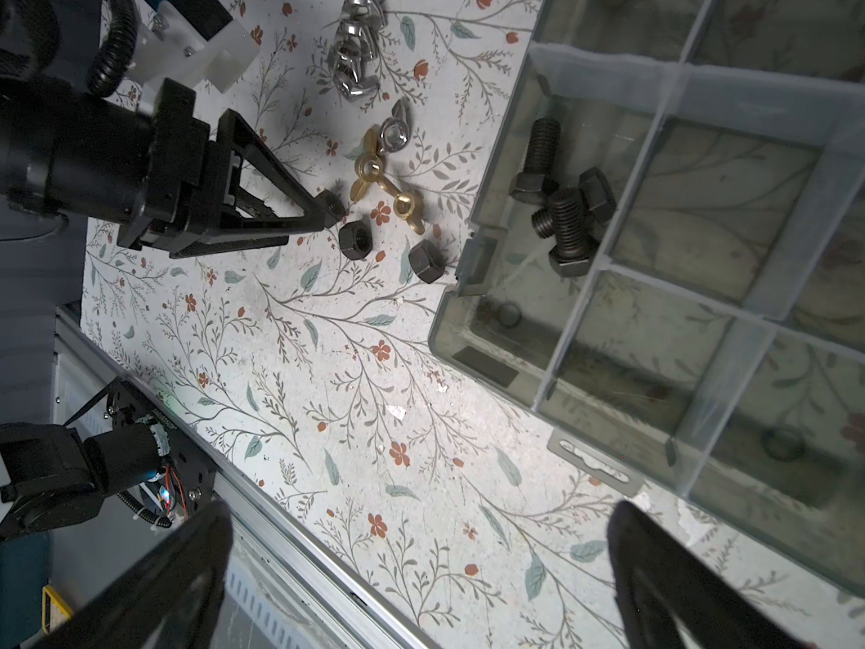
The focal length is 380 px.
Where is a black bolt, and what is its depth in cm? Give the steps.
Pixel: (543, 143)
Opposite edges: (537, 173), (548, 118)
Size in pixels = √((548 - 537)² + (173 - 118)²) = 56 px
True size ≈ 2.9 cm
Distance = focal length × true size / size in pixels = 380 × 2.9 / 56 = 19.7 cm
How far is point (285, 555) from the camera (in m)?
0.36
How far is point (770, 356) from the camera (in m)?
0.18
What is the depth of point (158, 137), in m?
0.18
